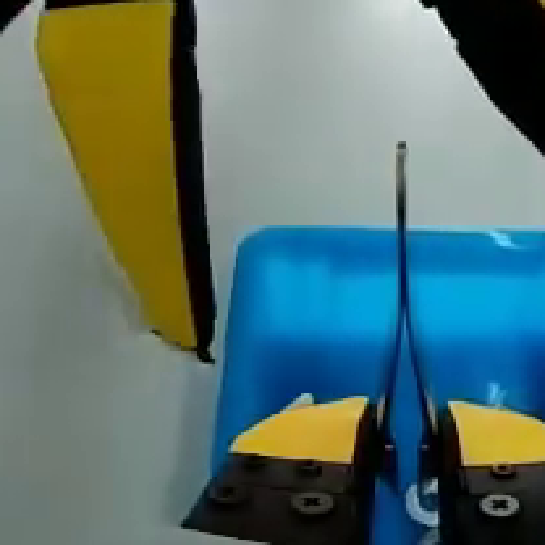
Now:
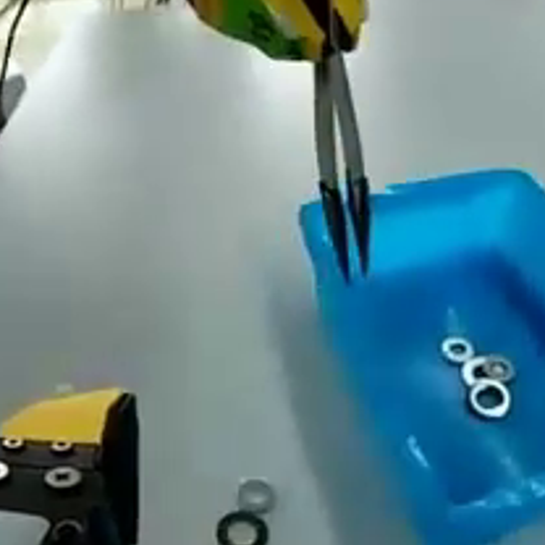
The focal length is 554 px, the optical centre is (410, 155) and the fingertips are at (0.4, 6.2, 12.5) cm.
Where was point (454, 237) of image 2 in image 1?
[515, 314]
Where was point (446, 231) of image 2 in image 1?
[507, 306]
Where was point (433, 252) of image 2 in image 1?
[486, 328]
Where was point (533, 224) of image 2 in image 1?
out of view
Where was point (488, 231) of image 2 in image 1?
out of view
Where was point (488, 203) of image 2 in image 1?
out of view
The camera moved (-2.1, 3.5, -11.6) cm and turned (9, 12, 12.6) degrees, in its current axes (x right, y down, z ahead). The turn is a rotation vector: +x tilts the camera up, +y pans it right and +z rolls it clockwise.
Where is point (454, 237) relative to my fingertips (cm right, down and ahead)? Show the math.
Match in image 1: (515, 314)
Lens distortion: small
With the camera's turn undone = (515, 314) rotated by (-9, -12, -12.6) degrees = (444, 392)
Parallax in y = 392 − 237 = 155 px
Pixels from centre = 392 − 155 = 237 px
Depth = (focal length × move down − pixels from centre × move ahead) / parallax = (554 × 3.5 − 237 × (-11.6)) / 155 = (1939 − (-2749.2)) / 155 = 4688.2 / 155 = 30.2 cm
Right of the camera = (x − centre x) × depth / focal length = (454 − 410) × 30.2 / 554 = 2.4 cm
Down from the camera = (y − centre y) × depth / focal length = (237 − 155) × 30.2 / 554 = 4.5 cm
Offset = (right, down, depth) − fingertips = (2.4, 4.5, 30.2) − (0.4, 6.2, 12.5) = (2.0, -1.7, 17.7) cm
Between the fingers? no
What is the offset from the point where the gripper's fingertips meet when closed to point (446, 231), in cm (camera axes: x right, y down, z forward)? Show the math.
Match in image 1: (507, 306)
Lens distortion: small
With the camera's turn undone = (507, 306) rotated by (-9, -12, -12.6) degrees = (434, 386)
Parallax in y = 386 − 231 = 155 px
Pixels from centre = 386 − 155 = 231 px
Depth = (focal length × move down − pixels from centre × move ahead) / parallax = (554 × 3.5 − 231 × (-11.6)) / 155 = (1939 − (-2679.6)) / 155 = 4618.6 / 155 = 29.8 cm
Right of the camera = (x − centre x) × depth / focal length = (446 − 410) × 29.8 / 554 = 1.9 cm
Down from the camera = (y − centre y) × depth / focal length = (231 − 155) × 29.8 / 554 = 4.1 cm
Offset = (right, down, depth) − fingertips = (1.9, 4.1, 29.8) − (0.4, 6.2, 12.5) = (1.5, -2.1, 17.3) cm
Between the fingers? no
